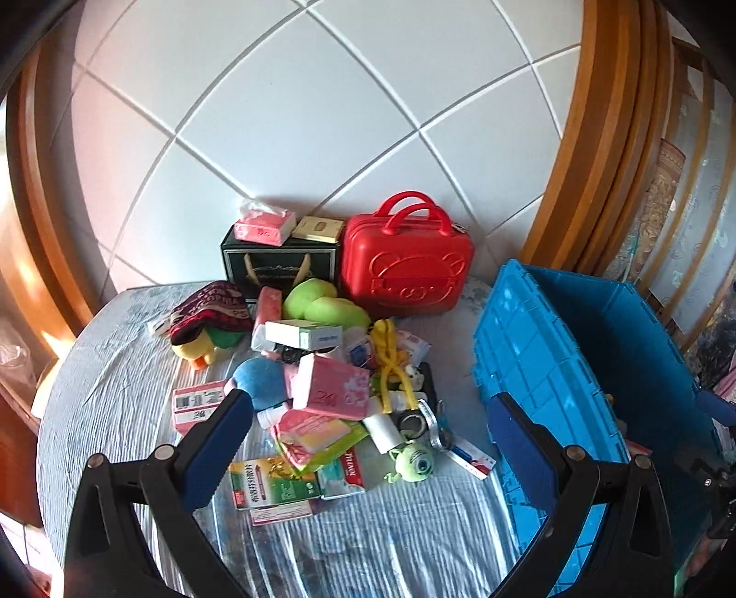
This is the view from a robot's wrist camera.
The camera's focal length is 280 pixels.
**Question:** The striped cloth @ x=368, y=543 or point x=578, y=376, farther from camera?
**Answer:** the striped cloth @ x=368, y=543

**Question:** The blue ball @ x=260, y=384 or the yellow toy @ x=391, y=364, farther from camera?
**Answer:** the yellow toy

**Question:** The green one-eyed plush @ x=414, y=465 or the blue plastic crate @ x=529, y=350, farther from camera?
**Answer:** the green one-eyed plush

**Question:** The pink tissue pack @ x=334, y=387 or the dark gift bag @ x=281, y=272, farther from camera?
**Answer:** the dark gift bag

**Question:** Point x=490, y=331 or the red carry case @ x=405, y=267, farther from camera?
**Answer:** the red carry case @ x=405, y=267

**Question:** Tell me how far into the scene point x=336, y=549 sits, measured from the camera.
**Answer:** 0.330 meters

